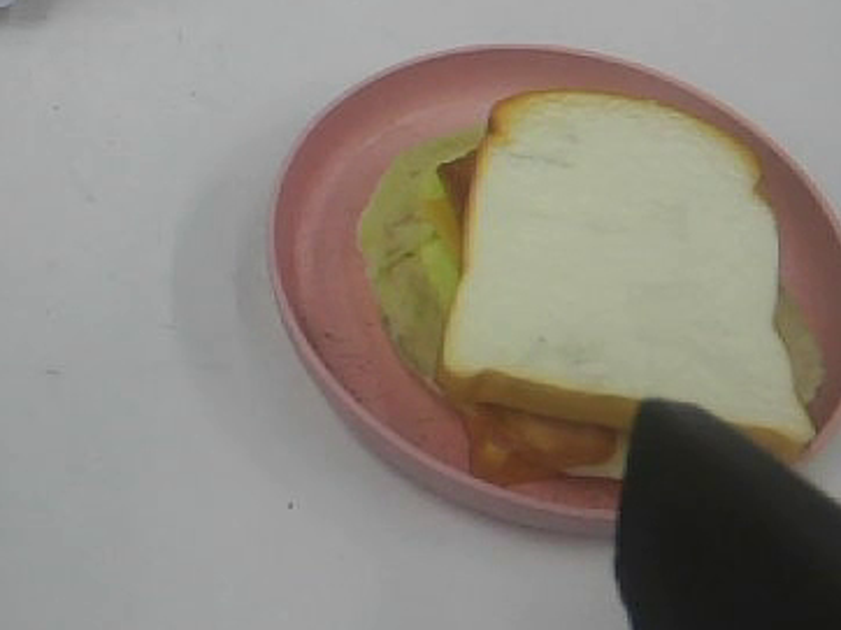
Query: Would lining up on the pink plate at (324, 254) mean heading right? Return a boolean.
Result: True
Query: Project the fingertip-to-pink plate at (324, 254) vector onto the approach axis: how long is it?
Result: 0.30 m.
